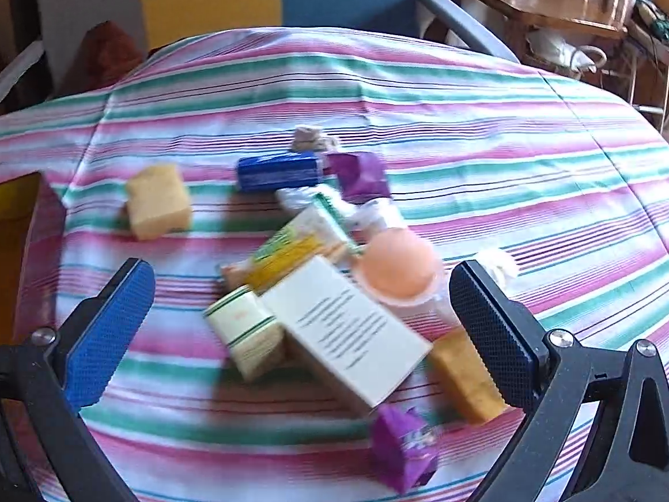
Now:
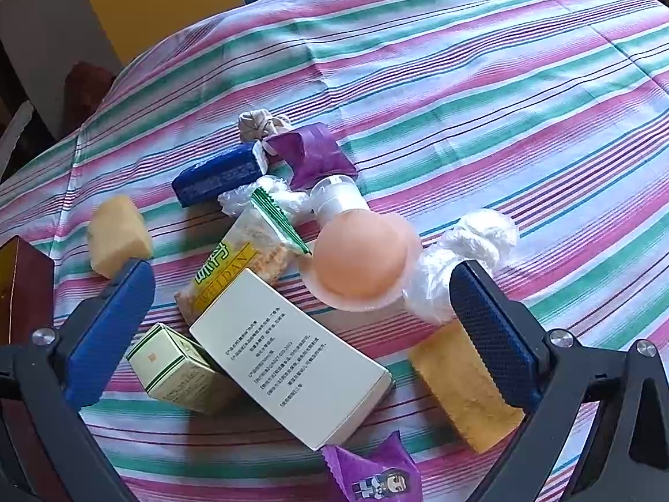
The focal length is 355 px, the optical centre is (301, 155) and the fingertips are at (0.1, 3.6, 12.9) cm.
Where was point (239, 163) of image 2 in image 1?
[304, 167]
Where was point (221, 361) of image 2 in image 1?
[293, 328]
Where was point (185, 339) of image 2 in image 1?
[262, 304]
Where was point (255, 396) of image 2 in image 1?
[324, 359]
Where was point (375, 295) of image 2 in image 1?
[410, 296]
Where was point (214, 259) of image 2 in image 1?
[276, 243]
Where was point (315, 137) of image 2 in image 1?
[370, 163]
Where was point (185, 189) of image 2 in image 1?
[248, 176]
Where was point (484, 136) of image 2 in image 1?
[493, 198]
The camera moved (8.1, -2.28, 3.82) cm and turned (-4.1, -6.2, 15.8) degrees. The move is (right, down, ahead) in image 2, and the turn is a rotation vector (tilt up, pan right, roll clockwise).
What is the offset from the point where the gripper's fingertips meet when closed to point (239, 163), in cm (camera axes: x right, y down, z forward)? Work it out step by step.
In image 1: (304, 167)
Lens distortion: small
Without the rotation = (304, 167) rotated by (4.1, 6.2, -15.8) degrees = (342, 135)
Disparity in x = 342 - 239 = 103 px
Pixels from centre = 342 - 301 = 41 px
Depth = (focal length * move right - pixels from centre * move ahead) / disparity = (355 * 8.1 - 41 * 3.82) / 103 = (2875.5 - 156.62) / 103 = 2718.88 / 103 = 26.4 cm
Right of the camera = (x - centre x) * depth / focal length = (239 - 301) * 26.4 / 355 = -4.6 cm
Down from the camera = (y - centre y) * depth / focal length = (163 - 155) * 26.4 / 355 = 0.6 cm
Offset = (right, down, depth) - fingertips = (-4.6, 0.6, 26.4) - (0.1, 3.6, 12.9) = (-4.7, -3.0, 13.5) cm
Between the fingers? no
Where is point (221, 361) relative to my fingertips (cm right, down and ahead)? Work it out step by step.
In image 1: (293, 328)
Lens distortion: too large to triangulate
Depth by eye ≈ 15.4 cm
Right of the camera ≈ -4.0 cm
Down from the camera ≈ 10.4 cm
Offset = (right, down, depth) - fingertips = (-4.0, 10.4, 15.4) - (0.1, 3.6, 12.9) = (-4.1, 6.8, 2.5) cm
Between the fingers? no
